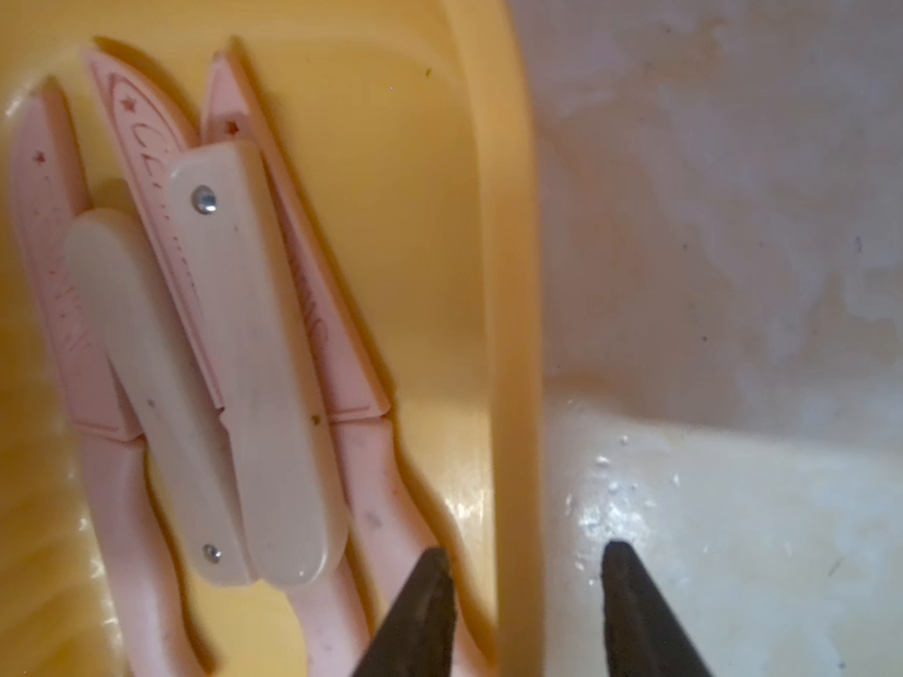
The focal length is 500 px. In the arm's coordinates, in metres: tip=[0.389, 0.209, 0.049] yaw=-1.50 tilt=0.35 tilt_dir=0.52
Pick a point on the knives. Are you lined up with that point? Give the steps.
Knives: pixel (207, 367)
Going straight down, the gripper lands at: (521, 588)
Gap right in the image: about -0.092 m
Gap up in the image: about 0.029 m
Image right, in the arm's axes = (cos(yaw), sin(yaw)) = (cos(-1.50), sin(-1.50)) = (0.071, -0.997)
Image up, in the arm's axes = (-sin(yaw), cos(yaw)) = (0.997, 0.071)
Move = gap right * image right + gap up * image up = -0.092 * (0.071, -0.997) + 0.029 * (0.997, 0.071) = (0.022, 0.094) m
Goal = tip + move = (0.389, 0.209) + (0.022, 0.094) = (0.411, 0.303) m
Distance to move = sqrt(0.022^2 + 0.094^2) = 0.097 m
Lined up (within 0.02 m)? 0.097 >= 0.02, so no
